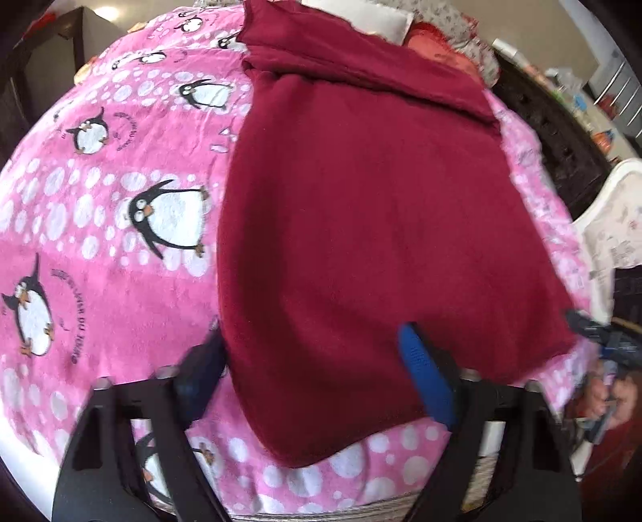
Question: Identify whichever of the pink penguin-print blanket near (120, 240) and the dark red garment near (377, 224) lies farther from the camera. Reply in plain English.
Answer: Comparing how far the pink penguin-print blanket near (120, 240) and the dark red garment near (377, 224) are from the camera, the farther is the dark red garment.

Question: Tell me: the point at (336, 290) or the point at (464, 266), which is nearer the camera? Reply in plain English.
Answer: Depth-wise, of the point at (336, 290) and the point at (464, 266), the nearer is the point at (336, 290).

Question: Quick sanity check: the point at (425, 237) more than 300 mm out from the camera? (Y/N)
Answer: N

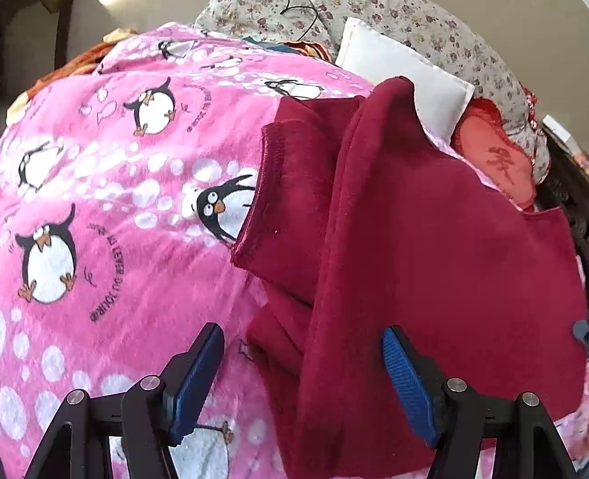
Question: Tell me: the pink penguin blanket near (80, 220) or the point at (438, 368), which is nearer the camera? Reply in plain English.
Answer: Depth-wise, of the pink penguin blanket near (80, 220) and the point at (438, 368), the nearer is the point at (438, 368).

Question: Quick sanity check: the point at (309, 475) more than 40 mm out from the camera? (Y/N)
Answer: Y

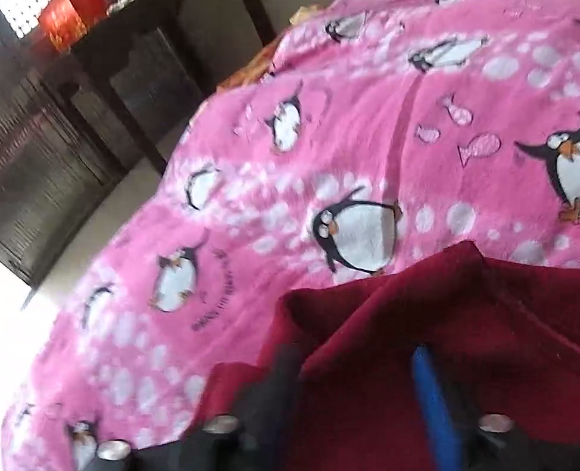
Question: Tell me: the point at (115, 243) or the point at (124, 26), which is nearer the camera? Reply in plain English.
Answer: Depth-wise, of the point at (115, 243) and the point at (124, 26), the nearer is the point at (115, 243).

Question: Quick sanity check: the dark cabinet near (50, 124) more than 1300 mm out from the camera? (Y/N)
Answer: Y

